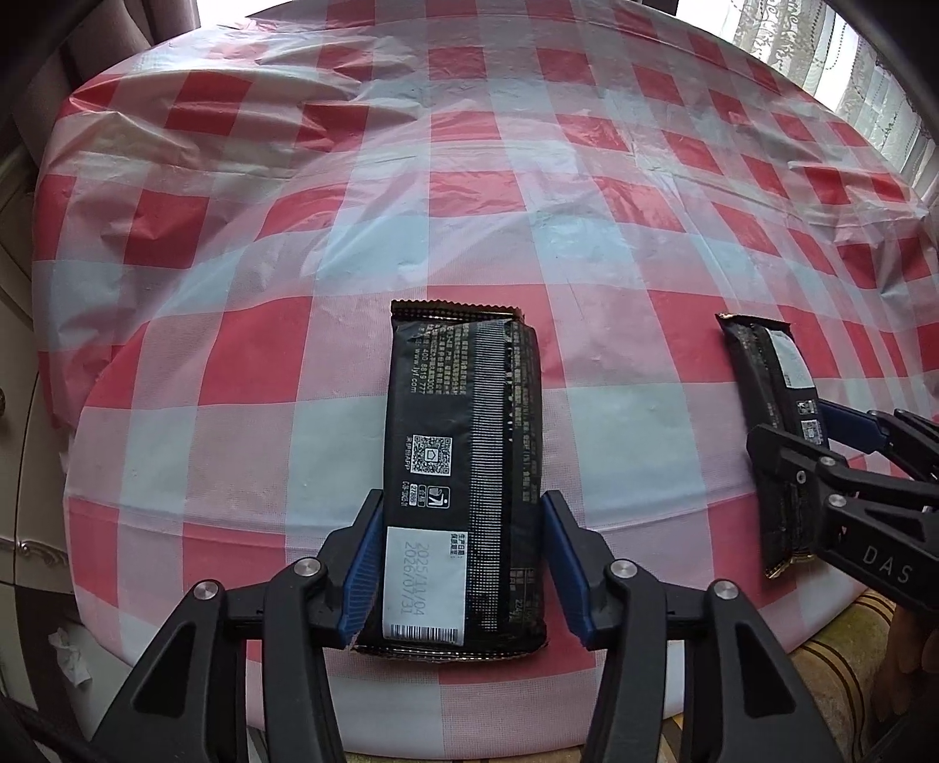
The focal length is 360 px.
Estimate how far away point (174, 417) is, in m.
0.136
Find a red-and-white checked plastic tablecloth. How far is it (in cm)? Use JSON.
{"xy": [469, 205], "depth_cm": 18.7}
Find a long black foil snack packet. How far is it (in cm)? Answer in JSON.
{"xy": [463, 469], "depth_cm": 11.3}
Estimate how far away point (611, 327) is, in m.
0.153
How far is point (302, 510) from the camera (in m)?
0.123
